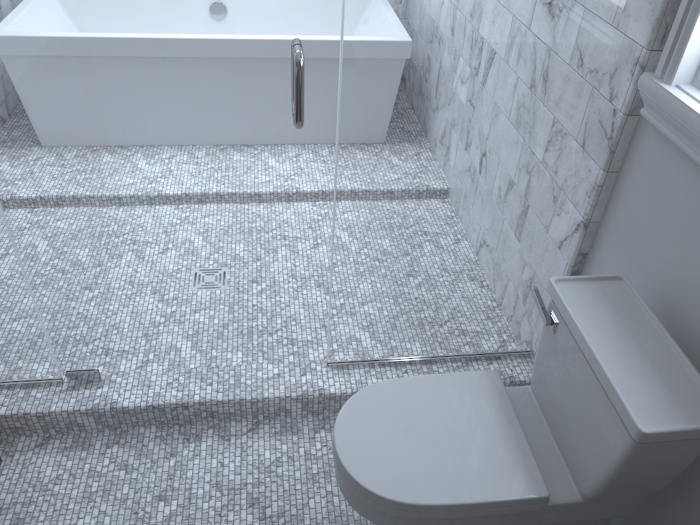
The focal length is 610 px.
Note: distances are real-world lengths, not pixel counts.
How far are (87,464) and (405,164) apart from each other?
10.7ft

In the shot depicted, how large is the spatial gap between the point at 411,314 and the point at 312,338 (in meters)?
0.71

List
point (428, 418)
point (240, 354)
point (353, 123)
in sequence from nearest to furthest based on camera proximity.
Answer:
point (428, 418) → point (240, 354) → point (353, 123)

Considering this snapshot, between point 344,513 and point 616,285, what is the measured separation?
3.16ft

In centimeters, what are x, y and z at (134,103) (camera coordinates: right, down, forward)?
(-147, -108, 413)

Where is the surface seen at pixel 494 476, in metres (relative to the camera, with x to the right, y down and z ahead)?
(0.31, 0.46, 1.32)

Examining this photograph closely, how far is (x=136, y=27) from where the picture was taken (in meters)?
4.67

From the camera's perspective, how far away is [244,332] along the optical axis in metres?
3.38

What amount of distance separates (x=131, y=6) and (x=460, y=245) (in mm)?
3081

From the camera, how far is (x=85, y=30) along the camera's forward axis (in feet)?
15.2

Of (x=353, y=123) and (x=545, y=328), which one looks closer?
(x=545, y=328)

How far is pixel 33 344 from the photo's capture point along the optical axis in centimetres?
335

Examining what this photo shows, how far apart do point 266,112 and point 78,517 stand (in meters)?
3.19

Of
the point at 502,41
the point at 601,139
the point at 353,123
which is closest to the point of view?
the point at 601,139

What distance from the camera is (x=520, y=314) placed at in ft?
13.7

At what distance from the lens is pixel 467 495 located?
4.18 ft

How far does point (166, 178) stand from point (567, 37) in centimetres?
277

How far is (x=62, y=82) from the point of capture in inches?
160

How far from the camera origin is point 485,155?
423 cm

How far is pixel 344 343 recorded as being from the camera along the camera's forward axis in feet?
11.8

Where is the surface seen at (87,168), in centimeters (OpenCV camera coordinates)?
(-173, -62, 399)

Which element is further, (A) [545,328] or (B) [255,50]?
(B) [255,50]
